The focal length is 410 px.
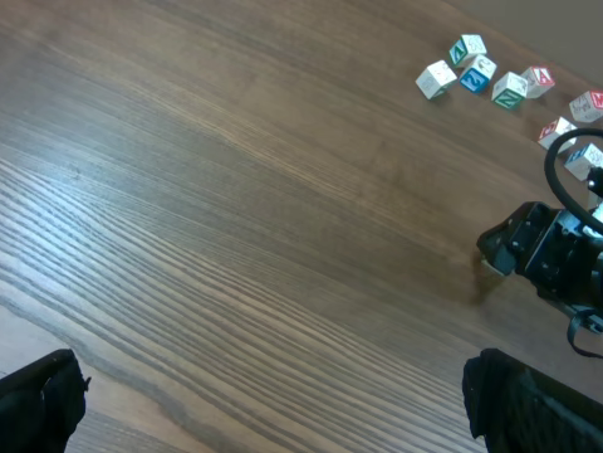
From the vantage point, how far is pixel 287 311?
0.382 metres

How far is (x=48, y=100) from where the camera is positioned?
385mm

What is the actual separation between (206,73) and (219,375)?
315 mm

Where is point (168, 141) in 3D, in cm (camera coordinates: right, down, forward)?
(-13.4, -8.6, 40.5)

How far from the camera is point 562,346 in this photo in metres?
0.456

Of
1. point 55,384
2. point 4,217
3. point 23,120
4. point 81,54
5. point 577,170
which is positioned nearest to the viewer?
point 55,384

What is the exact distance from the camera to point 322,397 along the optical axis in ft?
1.197

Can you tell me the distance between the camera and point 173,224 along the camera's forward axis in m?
0.378

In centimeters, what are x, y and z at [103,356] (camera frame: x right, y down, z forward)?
(-16.3, 10.7, 32.5)

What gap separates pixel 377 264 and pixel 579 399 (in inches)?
14.05

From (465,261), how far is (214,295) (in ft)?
0.906

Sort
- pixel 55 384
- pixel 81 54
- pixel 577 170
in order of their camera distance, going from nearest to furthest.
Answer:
pixel 55 384, pixel 81 54, pixel 577 170

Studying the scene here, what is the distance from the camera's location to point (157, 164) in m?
0.394

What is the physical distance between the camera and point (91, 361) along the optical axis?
1.054ft

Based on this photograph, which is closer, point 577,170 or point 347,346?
point 347,346

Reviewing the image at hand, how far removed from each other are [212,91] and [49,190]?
0.636ft

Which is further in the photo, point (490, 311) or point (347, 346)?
point (490, 311)

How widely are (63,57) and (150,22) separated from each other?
103 millimetres

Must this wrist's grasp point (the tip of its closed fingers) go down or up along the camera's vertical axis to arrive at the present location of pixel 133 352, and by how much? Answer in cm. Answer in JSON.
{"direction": "down", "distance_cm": 7.2}

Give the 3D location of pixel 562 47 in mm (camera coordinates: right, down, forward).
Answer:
(381, -263, 614)

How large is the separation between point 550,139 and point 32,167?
60.5cm

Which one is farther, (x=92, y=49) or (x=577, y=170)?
(x=577, y=170)

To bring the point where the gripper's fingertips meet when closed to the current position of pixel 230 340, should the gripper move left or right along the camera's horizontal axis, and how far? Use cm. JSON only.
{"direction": "left", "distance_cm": 5.7}

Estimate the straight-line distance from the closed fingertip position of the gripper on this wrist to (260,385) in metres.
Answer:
0.280

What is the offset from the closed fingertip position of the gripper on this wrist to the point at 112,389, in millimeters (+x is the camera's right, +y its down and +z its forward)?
(-147, 97, 224)

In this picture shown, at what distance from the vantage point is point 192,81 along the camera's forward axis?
438 mm

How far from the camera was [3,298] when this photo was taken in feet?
1.042
